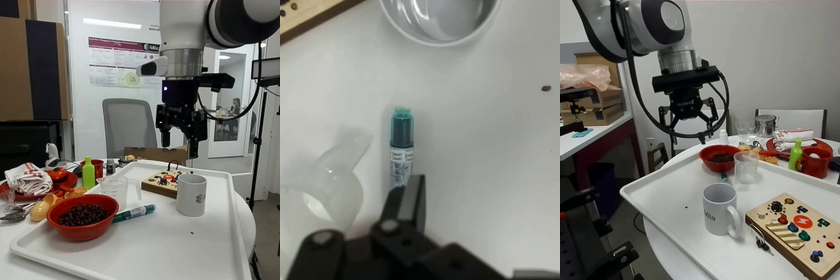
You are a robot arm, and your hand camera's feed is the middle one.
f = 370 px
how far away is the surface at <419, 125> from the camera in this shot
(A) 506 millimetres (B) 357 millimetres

B

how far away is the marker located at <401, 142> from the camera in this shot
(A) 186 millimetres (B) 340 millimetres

B

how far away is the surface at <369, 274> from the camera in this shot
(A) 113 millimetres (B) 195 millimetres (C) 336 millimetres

A

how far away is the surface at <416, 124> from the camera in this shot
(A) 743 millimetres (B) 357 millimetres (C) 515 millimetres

B

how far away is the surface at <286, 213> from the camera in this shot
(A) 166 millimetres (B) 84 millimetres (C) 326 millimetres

C

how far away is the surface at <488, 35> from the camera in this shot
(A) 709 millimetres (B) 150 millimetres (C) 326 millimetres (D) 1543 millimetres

C

